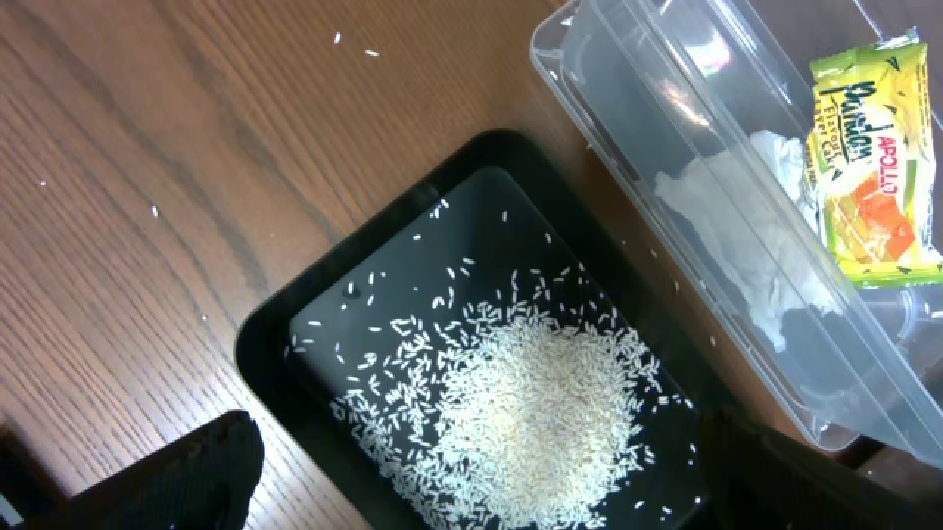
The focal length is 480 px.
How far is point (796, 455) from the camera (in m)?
0.07
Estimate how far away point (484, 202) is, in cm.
28.3
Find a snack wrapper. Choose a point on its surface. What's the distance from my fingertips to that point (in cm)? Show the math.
Where the fingertips would meet: pixel (470, 435), depth ≈ 9.5 cm
Snack wrapper: pixel (870, 146), depth ≈ 25.4 cm
Forward = object depth - fingertip depth = 25.4 - 9.5 = 15.9 cm
Right of the fingertips ≈ 21.3 cm
Down from the fingertips ≈ -9.8 cm
Total distance = √(forward² + right² + down²) = √(15.9² + 21.3² + (-9.8)²) = 28.3 cm
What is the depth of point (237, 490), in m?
0.09
